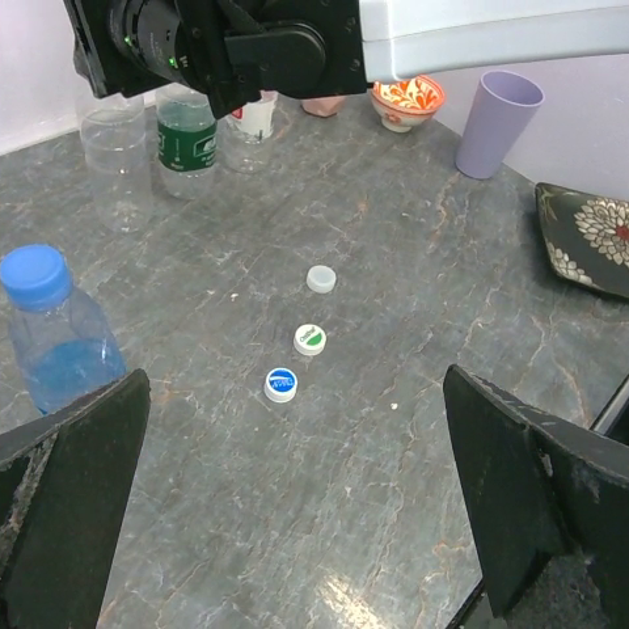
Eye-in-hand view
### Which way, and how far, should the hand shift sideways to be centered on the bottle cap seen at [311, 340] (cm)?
right 1.1 cm

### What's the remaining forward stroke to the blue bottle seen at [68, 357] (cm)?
about 9.3 cm

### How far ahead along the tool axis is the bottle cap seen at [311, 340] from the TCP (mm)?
about 232 mm

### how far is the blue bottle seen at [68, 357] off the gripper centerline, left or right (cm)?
left 13.6 cm

